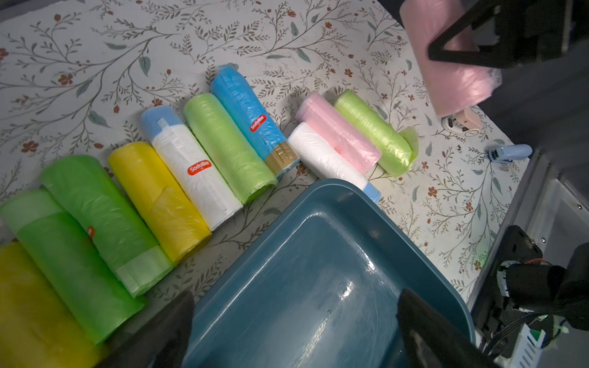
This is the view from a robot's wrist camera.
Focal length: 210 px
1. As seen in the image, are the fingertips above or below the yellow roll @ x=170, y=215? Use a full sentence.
The fingertips appear below the yellow roll @ x=170, y=215 in the image.
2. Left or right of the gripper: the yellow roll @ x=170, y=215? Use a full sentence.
Relative to the gripper, the yellow roll @ x=170, y=215 is on the left.
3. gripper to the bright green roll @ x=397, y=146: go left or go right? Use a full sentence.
To reach the bright green roll @ x=397, y=146, the hand has to go right.
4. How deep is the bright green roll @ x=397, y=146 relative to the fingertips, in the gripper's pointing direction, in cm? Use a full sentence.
The remaining forward travel before the fingers are even with the bright green roll @ x=397, y=146 is 23.0 centimeters.
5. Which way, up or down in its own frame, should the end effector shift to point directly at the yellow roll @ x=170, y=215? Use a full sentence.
To aim directly at the yellow roll @ x=170, y=215, the end effector must shift, in its own frame, down.
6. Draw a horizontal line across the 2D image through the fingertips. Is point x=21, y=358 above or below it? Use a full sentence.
Point x=21, y=358 appears below the fingertips in the 2D image.
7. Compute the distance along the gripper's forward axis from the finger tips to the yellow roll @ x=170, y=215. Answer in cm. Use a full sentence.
Along the tool axis, the yellow roll @ x=170, y=215 sits beyond the tool tip by 11.4 centimeters.
